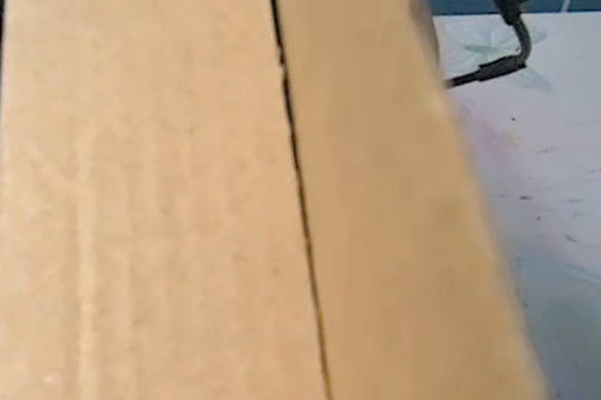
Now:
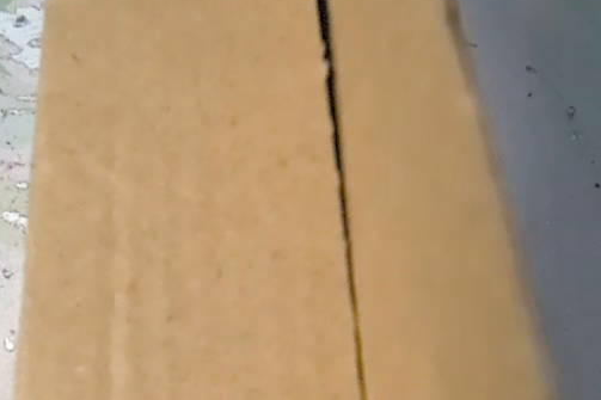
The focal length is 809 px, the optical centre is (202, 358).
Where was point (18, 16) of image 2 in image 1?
hidden
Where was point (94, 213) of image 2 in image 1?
moved
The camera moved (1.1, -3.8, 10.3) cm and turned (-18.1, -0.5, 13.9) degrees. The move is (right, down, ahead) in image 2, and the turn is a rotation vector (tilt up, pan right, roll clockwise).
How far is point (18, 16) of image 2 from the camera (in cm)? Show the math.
In image 1: hidden, so can't triangulate
Estimated depth ≈ 32.2 cm
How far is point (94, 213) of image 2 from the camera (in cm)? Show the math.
In image 1: it moved, so can't triangulate
Estimated depth ≈ 8.9 cm
